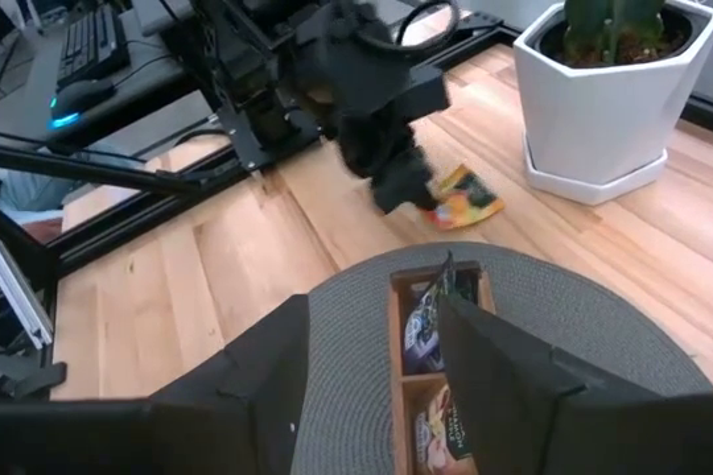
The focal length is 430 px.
If you faced the camera, which of your ears, left or right, would be nearer to the white pot at 601,111? Left.
Someone facing the camera is told to glance toward the white pot at 601,111. With 12 o'clock straight ahead, should they glance nearer 3 o'clock or 9 o'clock? 9 o'clock.
